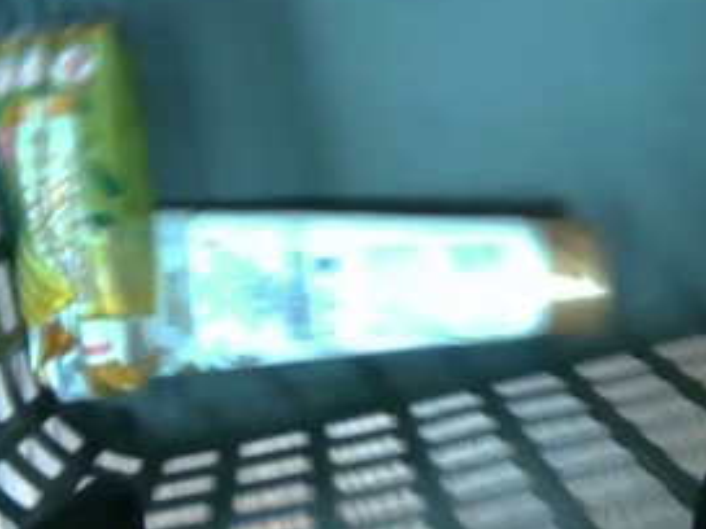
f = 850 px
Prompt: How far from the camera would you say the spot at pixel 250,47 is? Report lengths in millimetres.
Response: It's 358 millimetres away.

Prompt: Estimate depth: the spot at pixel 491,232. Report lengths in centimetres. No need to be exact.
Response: 33 centimetres or so.

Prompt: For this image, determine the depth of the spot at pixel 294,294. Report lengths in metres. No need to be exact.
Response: Roughly 0.34 metres.

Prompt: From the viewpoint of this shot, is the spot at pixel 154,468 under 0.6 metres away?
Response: Yep

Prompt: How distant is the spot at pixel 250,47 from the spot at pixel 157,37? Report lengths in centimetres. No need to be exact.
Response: Straight line: 4 centimetres.

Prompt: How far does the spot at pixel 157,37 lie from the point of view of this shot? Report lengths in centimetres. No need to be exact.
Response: Roughly 36 centimetres from the viewpoint.

